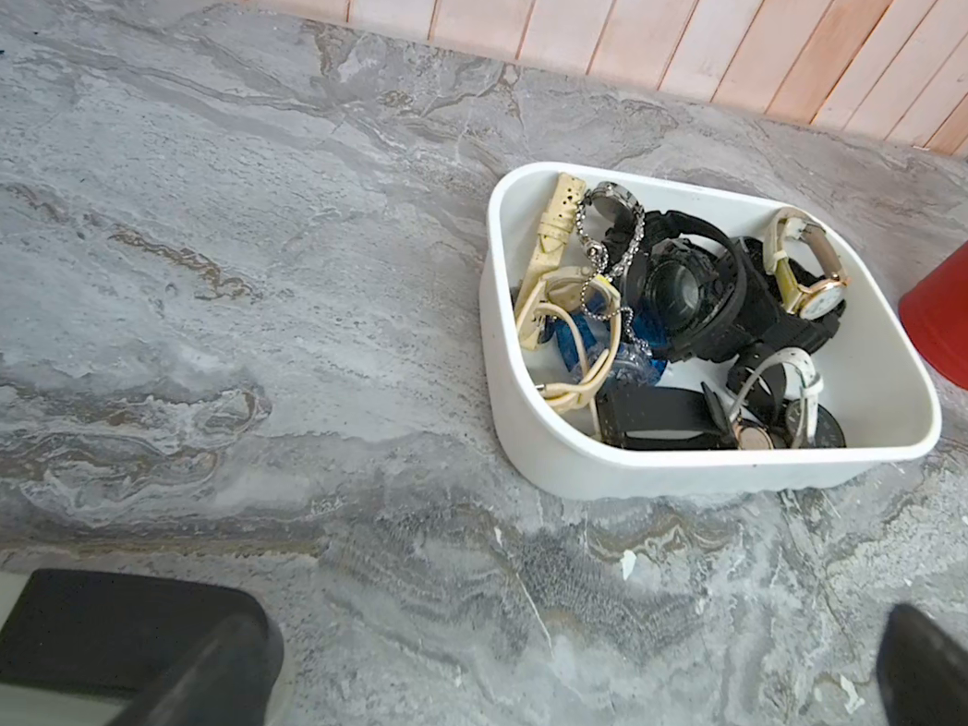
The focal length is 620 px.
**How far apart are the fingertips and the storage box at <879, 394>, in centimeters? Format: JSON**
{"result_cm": 31.1}

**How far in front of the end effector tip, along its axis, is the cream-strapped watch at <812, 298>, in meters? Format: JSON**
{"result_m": 0.240}

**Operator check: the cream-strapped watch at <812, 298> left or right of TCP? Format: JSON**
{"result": "right"}

